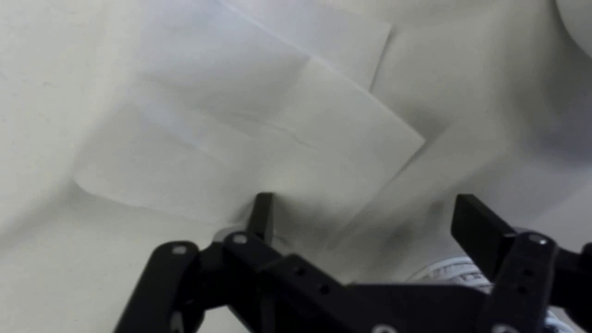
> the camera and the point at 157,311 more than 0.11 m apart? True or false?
False.
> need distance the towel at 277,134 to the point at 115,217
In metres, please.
Close to 0.076 m.
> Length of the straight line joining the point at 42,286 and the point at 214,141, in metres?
Around 0.098 m, point to point.
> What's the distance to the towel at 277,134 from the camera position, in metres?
Depth: 0.142 m.
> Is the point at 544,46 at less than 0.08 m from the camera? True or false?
False.
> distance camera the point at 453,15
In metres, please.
0.140 m from the camera.
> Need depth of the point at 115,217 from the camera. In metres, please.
The point at 115,217 sits about 0.142 m away.
